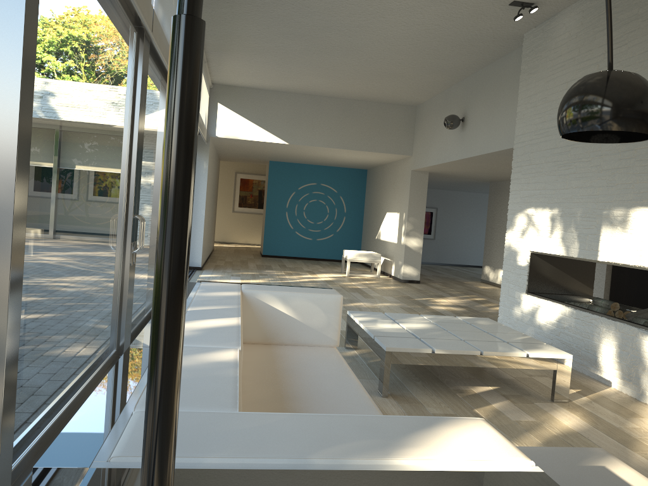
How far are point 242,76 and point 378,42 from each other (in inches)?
112

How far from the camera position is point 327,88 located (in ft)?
28.9

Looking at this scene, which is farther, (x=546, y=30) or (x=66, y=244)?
(x=546, y=30)

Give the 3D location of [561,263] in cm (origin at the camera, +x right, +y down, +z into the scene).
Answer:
(225, 26, 531)

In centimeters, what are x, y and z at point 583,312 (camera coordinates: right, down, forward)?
(203, 60, 439)

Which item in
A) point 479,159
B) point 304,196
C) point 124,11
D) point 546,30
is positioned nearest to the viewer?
point 124,11

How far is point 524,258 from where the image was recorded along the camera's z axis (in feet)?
17.6

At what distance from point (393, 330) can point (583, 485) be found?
2359 mm

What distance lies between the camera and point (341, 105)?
9.45 metres

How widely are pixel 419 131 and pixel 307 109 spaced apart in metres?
1.90

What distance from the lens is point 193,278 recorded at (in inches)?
323

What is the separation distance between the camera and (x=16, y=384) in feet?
5.64

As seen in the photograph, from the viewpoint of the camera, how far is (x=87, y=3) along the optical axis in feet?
7.57

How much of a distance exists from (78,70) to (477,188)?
38.6 feet

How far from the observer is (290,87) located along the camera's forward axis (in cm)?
895

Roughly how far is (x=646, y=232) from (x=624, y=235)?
0.64ft

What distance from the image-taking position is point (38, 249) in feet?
6.41

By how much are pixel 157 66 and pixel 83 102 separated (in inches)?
76.1

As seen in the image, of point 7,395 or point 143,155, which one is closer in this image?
point 7,395

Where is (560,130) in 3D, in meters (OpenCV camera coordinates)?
(0.73, -0.32, 1.72)

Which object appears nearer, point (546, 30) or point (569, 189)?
point (569, 189)

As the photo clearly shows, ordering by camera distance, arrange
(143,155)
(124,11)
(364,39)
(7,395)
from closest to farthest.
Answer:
(7,395) → (124,11) → (143,155) → (364,39)

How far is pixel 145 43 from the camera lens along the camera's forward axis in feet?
11.2
